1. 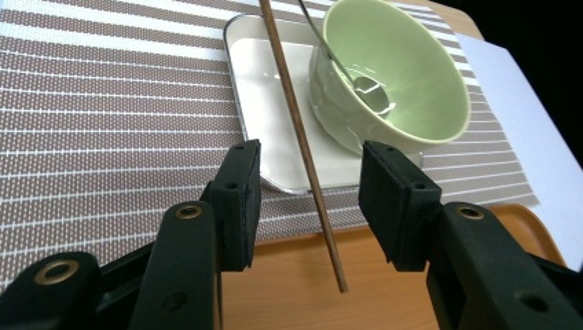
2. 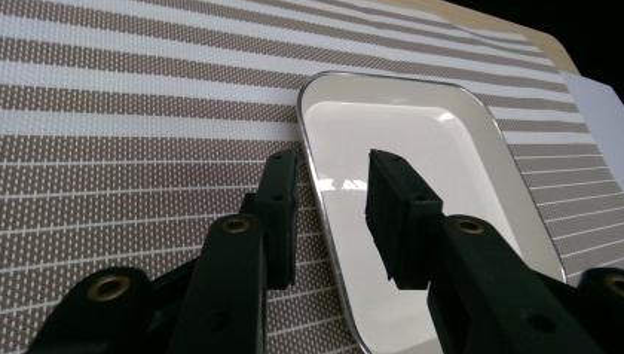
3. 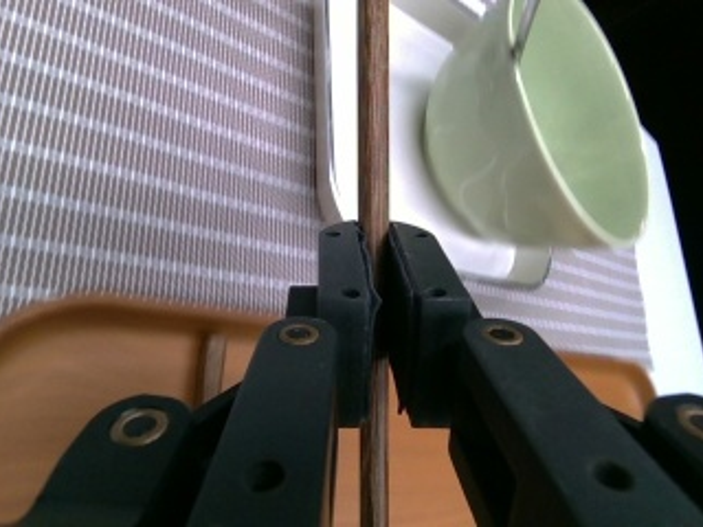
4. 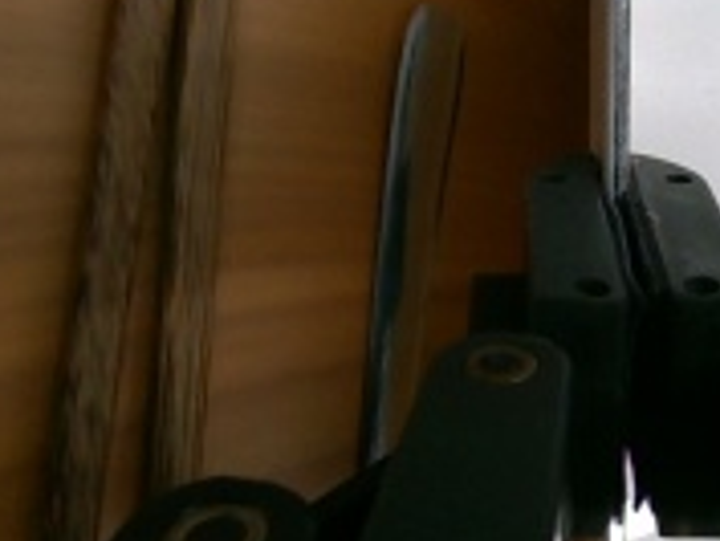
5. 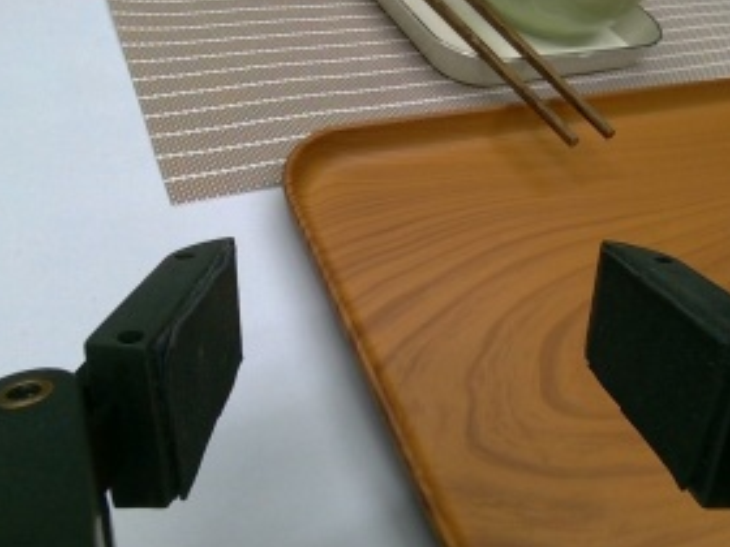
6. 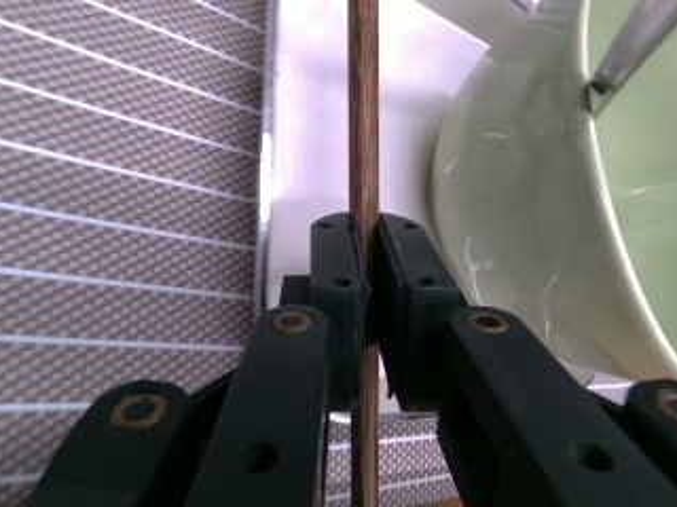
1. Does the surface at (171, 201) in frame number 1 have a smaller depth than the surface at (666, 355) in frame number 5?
no
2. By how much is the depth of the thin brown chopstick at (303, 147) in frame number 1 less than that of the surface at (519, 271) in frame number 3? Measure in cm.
6.9 cm
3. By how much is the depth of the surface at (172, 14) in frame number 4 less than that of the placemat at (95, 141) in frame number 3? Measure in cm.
2.1 cm
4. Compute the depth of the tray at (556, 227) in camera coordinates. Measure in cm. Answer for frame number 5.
21.5 cm
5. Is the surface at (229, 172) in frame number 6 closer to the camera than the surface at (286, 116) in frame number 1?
yes
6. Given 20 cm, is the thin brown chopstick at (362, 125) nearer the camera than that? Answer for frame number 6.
yes
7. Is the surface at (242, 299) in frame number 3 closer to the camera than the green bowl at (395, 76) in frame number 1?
yes
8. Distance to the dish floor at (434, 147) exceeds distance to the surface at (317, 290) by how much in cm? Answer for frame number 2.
6.6 cm
